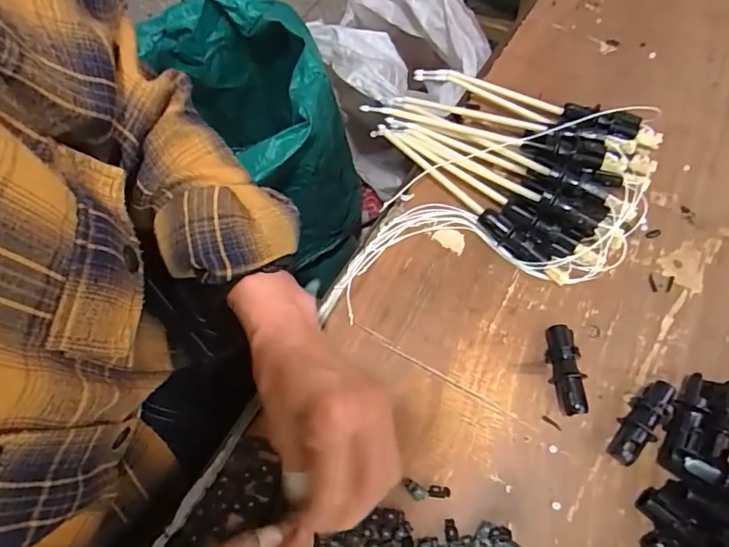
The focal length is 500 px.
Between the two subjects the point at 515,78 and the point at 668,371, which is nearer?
the point at 668,371

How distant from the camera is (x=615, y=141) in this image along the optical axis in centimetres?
41.9

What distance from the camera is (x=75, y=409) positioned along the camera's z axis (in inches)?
9.73

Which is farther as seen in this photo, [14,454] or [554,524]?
[554,524]

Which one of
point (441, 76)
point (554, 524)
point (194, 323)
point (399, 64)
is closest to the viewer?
point (194, 323)

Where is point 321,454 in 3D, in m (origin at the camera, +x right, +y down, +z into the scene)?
(-0.023, 0.094, 0.261)

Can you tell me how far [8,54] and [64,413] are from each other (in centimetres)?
16.2

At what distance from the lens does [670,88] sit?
48.8 centimetres

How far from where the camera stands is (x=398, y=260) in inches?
16.93

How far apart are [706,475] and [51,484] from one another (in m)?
0.392

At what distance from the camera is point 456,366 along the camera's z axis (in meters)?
0.400

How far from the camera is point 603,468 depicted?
372mm

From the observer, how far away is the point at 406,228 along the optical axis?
1.443ft

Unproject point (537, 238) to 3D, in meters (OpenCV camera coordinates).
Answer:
(0.147, -0.029, 0.429)

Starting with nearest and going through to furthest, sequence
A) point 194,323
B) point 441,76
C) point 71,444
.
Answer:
1. point 71,444
2. point 194,323
3. point 441,76

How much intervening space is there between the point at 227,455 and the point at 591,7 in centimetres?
55.8

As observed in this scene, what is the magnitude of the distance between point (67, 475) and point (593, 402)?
0.352m

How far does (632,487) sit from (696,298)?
16.3 cm

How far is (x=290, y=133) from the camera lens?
60.8 centimetres

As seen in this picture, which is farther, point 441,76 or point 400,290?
point 441,76

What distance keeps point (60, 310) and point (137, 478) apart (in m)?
0.167

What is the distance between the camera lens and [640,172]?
1.463 ft

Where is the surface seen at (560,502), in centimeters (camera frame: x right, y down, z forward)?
(14.1, 16.5, 36.4)
